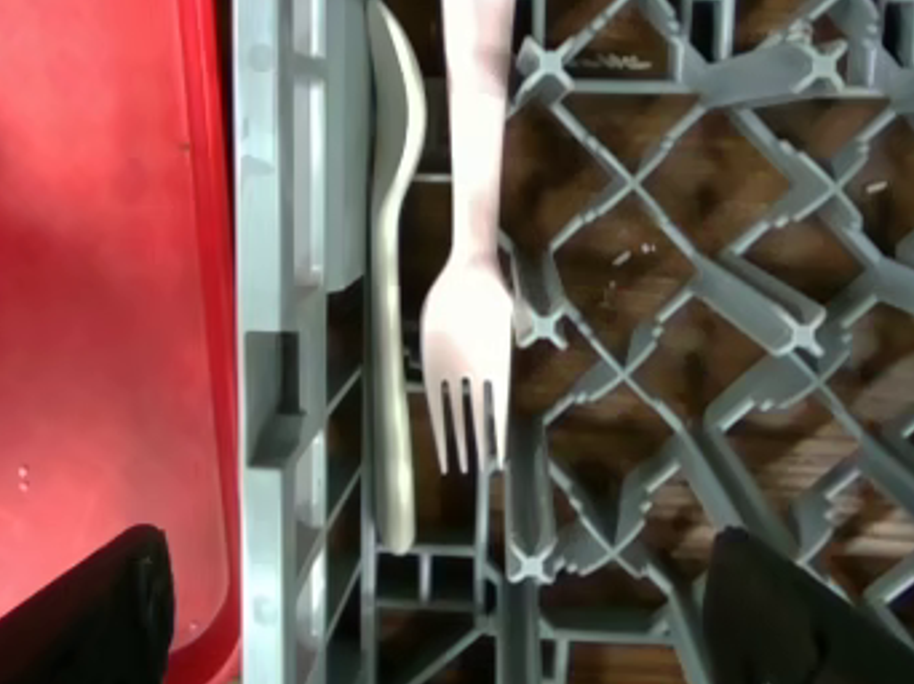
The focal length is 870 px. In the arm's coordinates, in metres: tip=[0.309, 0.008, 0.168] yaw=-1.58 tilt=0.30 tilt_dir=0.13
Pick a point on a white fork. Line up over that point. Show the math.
White fork: at (474, 281)
Spot straight below the gripper: (464, 316)
Error right in the image ≈ 0.003 m
Error up in the image ≈ 0.009 m
Image right, in the arm's axes = (cos(yaw), sin(yaw)) = (cos(-1.58), sin(-1.58)) = (-0.009, -1.000)
Image up, in the arm's axes = (-sin(yaw), cos(yaw)) = (1.000, -0.009)
Move = error right · image right + error up · image up = 0.003 · (-0.009, -1.000) + 0.009 · (1.000, -0.009) = (0.009, -0.003) m
Target = tip + move = (0.309, 0.008) + (0.009, -0.003) = (0.318, 0.005) m
Distance to move = √(0.009² + (-0.003)²) = 0.009 m
Lined up before the move (within 0.02 m)? 0.009 < 0.02, so yes
